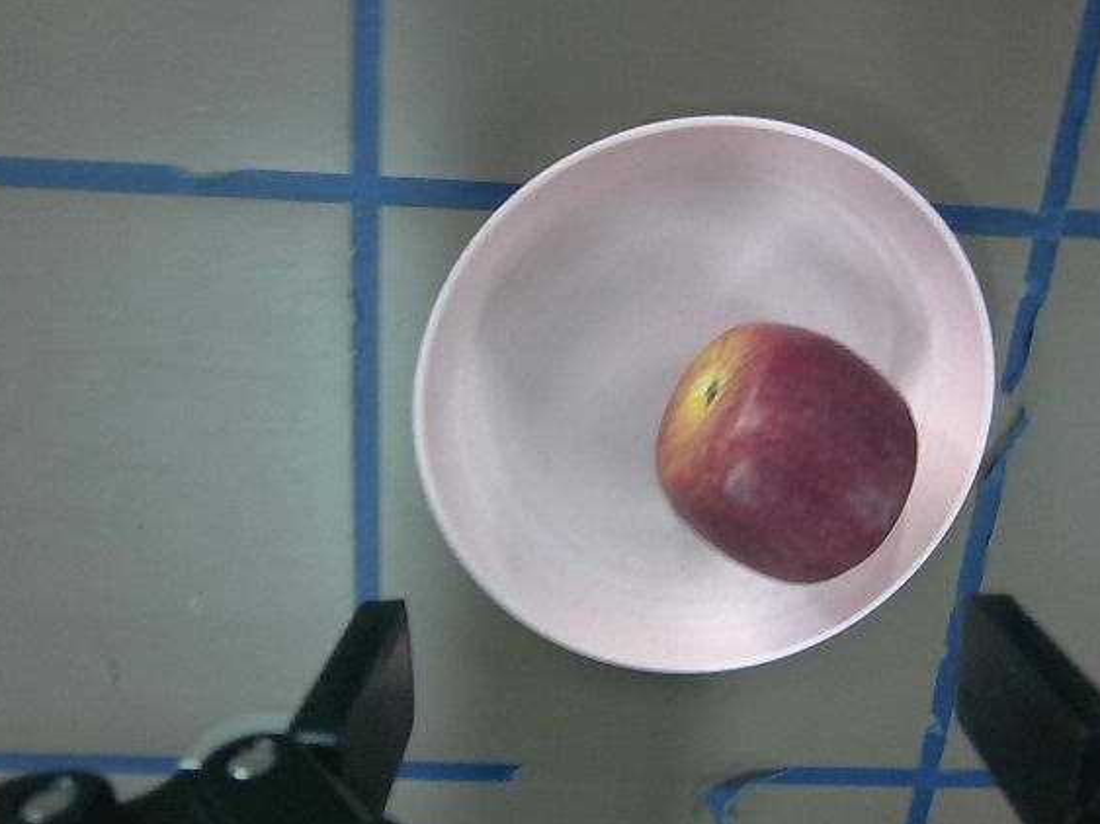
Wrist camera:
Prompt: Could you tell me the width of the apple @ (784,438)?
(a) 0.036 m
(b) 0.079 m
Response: b

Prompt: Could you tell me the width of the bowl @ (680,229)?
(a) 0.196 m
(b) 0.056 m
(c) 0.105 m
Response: a

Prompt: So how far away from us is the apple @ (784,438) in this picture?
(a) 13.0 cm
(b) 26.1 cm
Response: b

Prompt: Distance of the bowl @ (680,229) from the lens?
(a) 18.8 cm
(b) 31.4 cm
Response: b

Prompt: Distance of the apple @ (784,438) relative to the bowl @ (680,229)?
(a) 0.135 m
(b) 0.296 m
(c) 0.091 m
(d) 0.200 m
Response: c

